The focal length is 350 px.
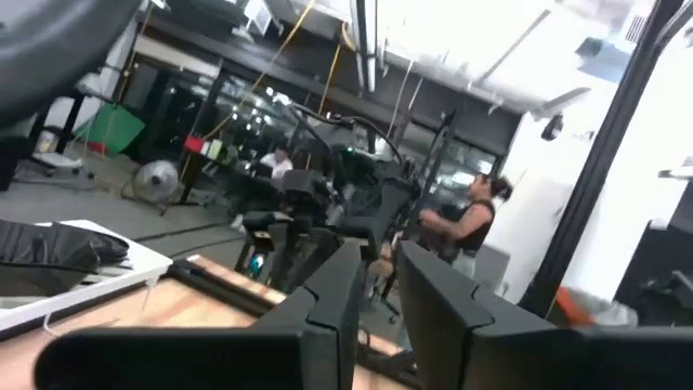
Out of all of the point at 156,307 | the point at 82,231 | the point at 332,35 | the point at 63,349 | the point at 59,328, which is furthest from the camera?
the point at 332,35

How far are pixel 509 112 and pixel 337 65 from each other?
240.9 centimetres

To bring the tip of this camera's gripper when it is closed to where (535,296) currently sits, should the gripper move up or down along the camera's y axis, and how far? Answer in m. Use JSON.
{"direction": "down", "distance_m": 0.182}

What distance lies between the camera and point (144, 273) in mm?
396

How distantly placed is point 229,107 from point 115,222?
2.25m

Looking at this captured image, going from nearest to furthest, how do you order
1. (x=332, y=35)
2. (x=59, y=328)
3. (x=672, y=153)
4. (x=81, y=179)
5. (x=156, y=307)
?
(x=59, y=328) → (x=156, y=307) → (x=672, y=153) → (x=81, y=179) → (x=332, y=35)

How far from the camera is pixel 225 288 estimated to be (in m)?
0.77

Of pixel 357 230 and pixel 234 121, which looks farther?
pixel 234 121

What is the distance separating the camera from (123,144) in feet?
15.21

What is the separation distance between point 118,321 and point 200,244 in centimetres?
312.8

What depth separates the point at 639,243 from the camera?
9.208ft

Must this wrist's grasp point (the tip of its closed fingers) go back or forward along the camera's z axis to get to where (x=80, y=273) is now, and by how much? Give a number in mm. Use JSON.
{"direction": "forward", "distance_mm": 184}

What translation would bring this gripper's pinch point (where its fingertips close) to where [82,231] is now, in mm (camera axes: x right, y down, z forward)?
(-304, 17, 273)

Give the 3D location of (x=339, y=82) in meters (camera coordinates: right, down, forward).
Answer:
(-0.127, -1.548, 4.702)

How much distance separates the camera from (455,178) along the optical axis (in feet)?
15.53

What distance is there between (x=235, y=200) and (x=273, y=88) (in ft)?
5.24

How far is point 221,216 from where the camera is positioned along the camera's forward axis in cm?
466.3

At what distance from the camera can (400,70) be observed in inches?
183.94

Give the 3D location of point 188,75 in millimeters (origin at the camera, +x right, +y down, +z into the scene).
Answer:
(-2181, -1677, 4750)

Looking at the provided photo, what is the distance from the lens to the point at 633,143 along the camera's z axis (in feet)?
10.84

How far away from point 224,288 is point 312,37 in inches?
180.26

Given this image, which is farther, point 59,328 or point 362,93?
point 362,93

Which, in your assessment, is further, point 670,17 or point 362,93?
point 362,93

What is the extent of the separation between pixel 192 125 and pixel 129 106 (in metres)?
0.91

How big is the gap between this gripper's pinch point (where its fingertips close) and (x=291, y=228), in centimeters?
35.0

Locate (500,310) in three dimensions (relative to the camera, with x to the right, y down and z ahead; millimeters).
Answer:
(28, 20, 64)

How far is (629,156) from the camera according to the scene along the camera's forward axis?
10.879 ft
